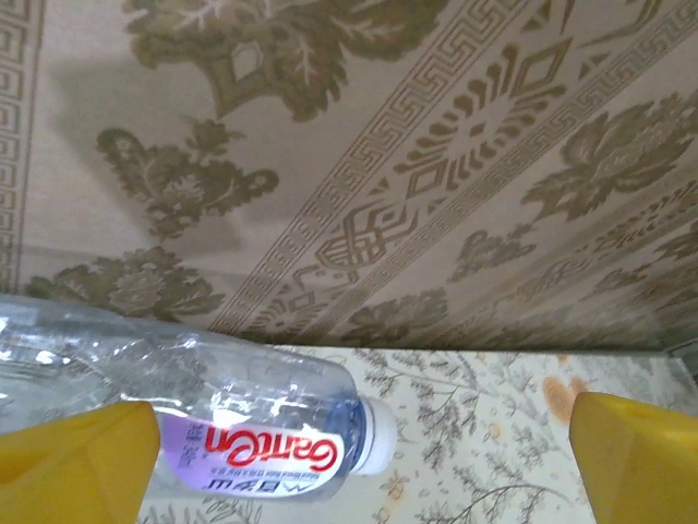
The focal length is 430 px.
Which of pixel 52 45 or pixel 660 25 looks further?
pixel 660 25

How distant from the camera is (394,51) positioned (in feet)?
0.332

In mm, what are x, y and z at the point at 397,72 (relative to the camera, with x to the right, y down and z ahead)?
(11, -48, 107)

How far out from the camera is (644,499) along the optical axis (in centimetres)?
7.0

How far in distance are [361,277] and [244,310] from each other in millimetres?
56

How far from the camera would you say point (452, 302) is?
248 mm

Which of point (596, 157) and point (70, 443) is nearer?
point (70, 443)

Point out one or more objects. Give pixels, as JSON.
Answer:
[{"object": "white cap", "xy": [376, 435]}, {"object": "clear plastic bottle", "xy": [217, 426]}]

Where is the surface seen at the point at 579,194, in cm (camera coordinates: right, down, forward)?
(9.5, -2.8, 17.7)

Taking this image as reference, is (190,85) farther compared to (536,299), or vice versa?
(536,299)

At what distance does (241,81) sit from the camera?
9.9 cm

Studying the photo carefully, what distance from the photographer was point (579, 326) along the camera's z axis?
368 millimetres

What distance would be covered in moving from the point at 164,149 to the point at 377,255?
9.7 cm

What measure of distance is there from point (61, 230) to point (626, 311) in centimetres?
40.4

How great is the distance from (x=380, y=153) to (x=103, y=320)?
12.5 cm

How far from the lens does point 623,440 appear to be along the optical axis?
0.075m

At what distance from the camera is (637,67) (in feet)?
0.403

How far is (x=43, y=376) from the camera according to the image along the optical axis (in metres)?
0.155
